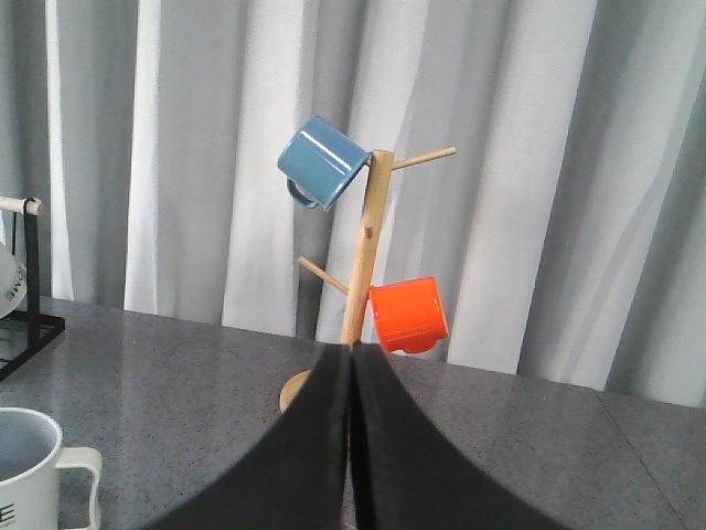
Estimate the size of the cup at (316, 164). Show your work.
Physical size ≈ 6.8 cm
Edge pixels: (288, 143), (345, 186)
Size in pixels = √((345 − 288)² + (186 − 143)²) = 71 px
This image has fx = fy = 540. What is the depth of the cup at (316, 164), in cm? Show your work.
Depth = focal length × physical size ÷ size in pixels = 540 × 6.8 ÷ 71 = 51.7 cm
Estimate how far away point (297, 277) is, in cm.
73.4
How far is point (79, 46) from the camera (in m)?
0.650
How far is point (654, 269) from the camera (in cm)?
71.1
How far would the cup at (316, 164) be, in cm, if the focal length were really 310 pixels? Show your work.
Depth = focal length × physical size ÷ size in pixels = 310 × 6.8 ÷ 71 = 29.7 cm
